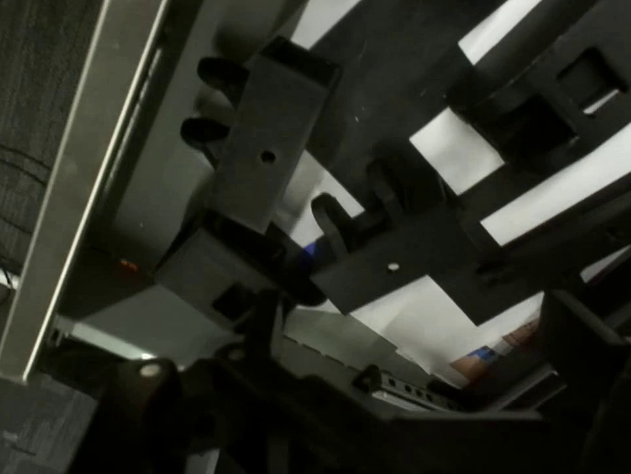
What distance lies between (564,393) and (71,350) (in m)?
1.341

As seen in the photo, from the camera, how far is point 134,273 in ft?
0.953

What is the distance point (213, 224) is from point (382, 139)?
9.1 centimetres

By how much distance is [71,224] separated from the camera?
19.1 centimetres

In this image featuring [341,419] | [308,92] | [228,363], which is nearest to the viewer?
[341,419]

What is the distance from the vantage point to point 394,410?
31.0 cm

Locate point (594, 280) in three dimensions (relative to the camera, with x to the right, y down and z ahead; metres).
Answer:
(0.150, 0.024, 0.257)

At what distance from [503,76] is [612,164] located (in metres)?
0.093

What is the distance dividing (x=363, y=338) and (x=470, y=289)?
76mm

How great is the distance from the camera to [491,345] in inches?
11.78

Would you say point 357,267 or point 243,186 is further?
point 357,267

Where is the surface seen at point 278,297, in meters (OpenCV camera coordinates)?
(-0.011, 0.019, 0.149)

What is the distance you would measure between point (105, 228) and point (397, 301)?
6.96 inches

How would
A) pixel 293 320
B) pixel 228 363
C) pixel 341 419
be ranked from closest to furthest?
1. pixel 341 419
2. pixel 228 363
3. pixel 293 320

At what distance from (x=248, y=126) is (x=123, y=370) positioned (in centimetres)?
11.7

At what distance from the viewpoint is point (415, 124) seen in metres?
0.228

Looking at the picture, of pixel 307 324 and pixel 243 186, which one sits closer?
pixel 243 186

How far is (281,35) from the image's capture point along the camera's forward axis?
210 millimetres

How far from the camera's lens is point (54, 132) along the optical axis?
102.3 centimetres

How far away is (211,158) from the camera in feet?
0.715

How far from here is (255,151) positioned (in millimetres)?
203

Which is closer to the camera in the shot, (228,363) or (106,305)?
(228,363)

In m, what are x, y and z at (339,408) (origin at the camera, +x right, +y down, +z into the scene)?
(0.004, 0.032, 0.089)
